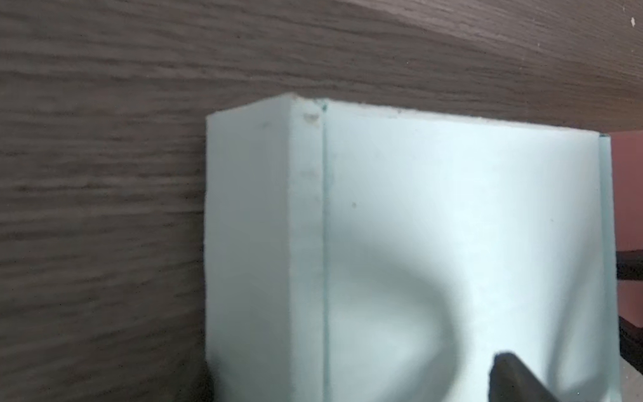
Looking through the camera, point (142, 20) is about 10.1 cm away.
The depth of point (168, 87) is 10.6 cm.
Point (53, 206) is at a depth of 9.4 cm.
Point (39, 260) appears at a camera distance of 9.4 cm.
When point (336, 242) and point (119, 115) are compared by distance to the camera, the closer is point (336, 242).
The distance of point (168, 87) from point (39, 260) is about 4.5 cm.
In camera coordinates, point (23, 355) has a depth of 9.3 cm.
